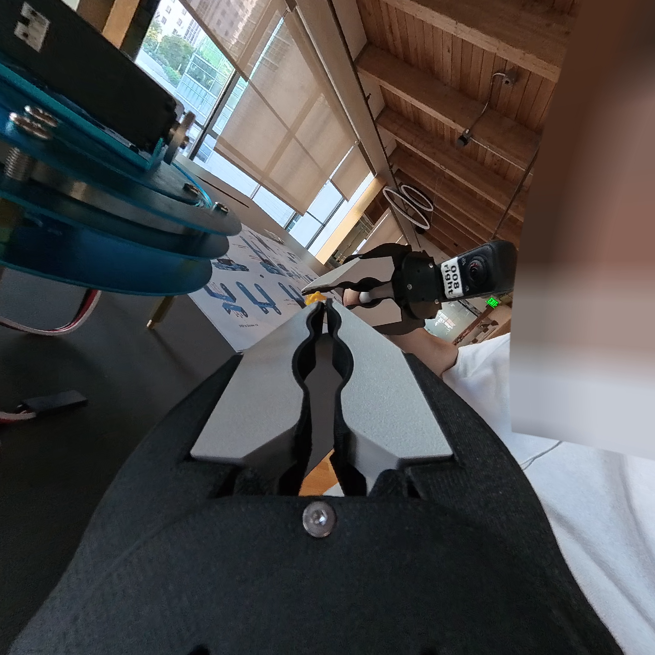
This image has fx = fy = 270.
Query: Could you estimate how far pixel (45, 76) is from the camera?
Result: ~76 millimeters
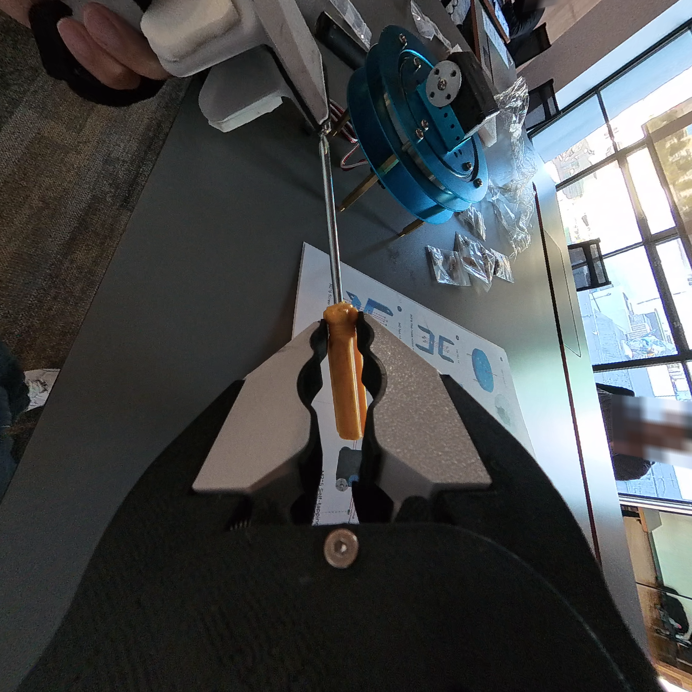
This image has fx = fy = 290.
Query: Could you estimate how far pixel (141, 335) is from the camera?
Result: ~127 millimeters
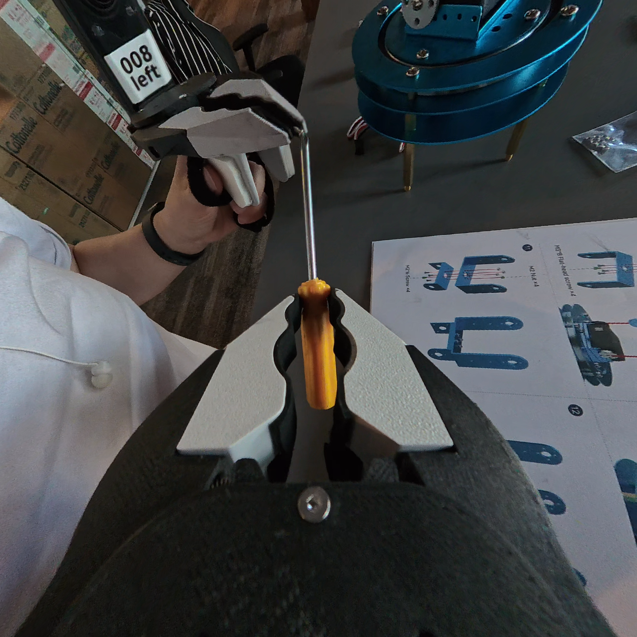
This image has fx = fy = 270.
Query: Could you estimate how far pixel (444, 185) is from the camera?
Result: ~199 millimeters
